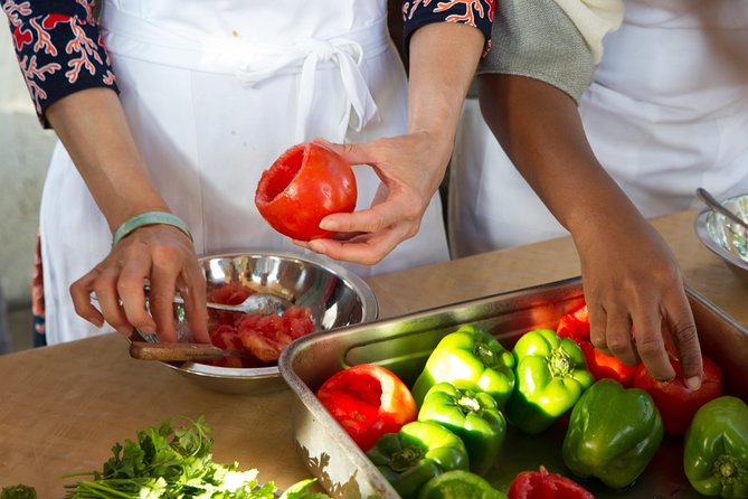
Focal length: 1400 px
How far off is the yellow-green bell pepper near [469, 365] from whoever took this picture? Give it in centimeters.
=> 112.6 centimeters or so.
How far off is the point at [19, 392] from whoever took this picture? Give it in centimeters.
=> 121.2 centimeters or so.
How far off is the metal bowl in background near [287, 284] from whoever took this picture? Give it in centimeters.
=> 137.5 centimeters or so.
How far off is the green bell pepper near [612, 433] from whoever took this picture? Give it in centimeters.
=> 108.9 centimeters or so.
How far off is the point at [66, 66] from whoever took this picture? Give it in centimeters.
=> 130.5 centimeters or so.
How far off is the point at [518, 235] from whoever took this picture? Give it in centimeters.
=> 167.9 centimeters or so.
